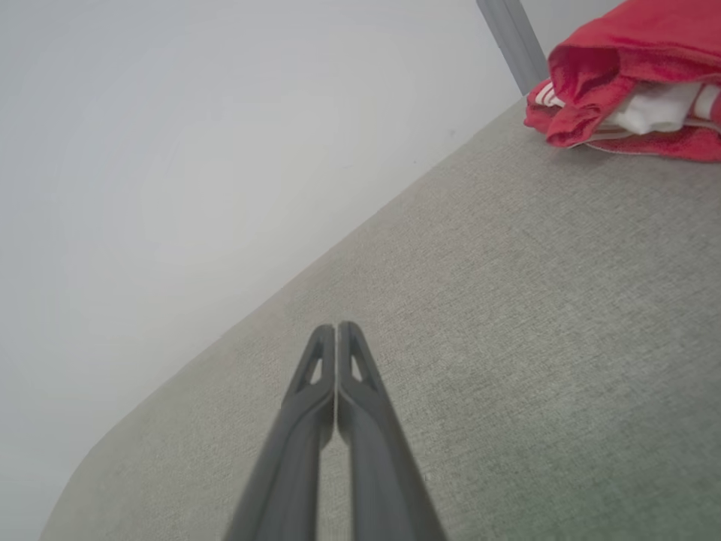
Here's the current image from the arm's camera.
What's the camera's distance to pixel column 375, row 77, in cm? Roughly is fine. 49
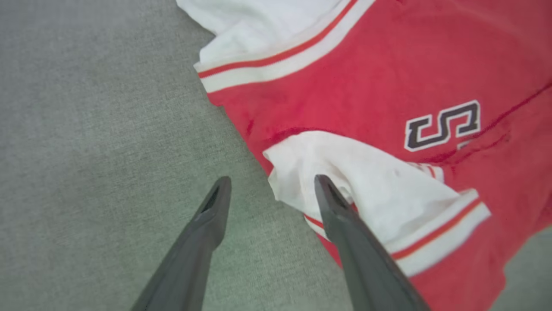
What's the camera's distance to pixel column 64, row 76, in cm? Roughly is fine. 15
